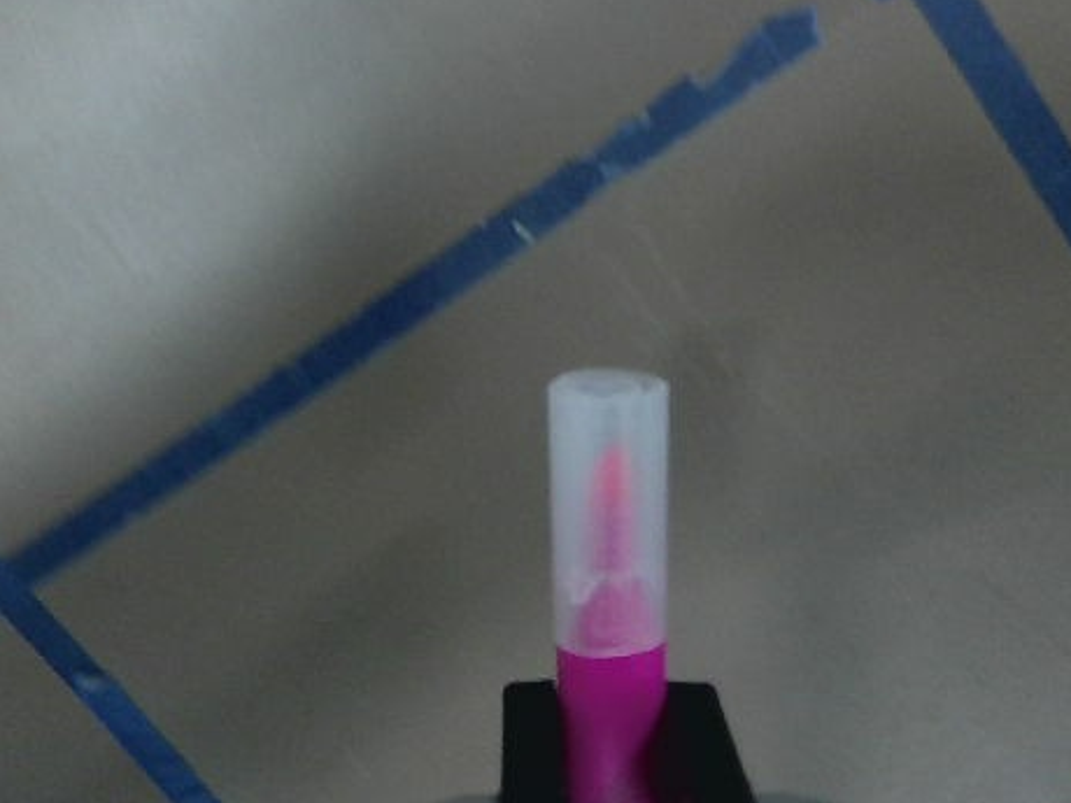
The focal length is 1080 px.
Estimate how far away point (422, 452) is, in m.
0.239
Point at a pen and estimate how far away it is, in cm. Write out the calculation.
Position in the image: (608, 415)
Opposite edges: (557, 643), (664, 643)
Size in pixels = 664 - 557 = 107 px
Actual size ≈ 1.4 cm
Distance = focal length × actual size / size in pixels = 1080 × 1.4 / 107 = 14.1 cm
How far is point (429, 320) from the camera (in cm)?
23.0
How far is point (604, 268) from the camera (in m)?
0.224
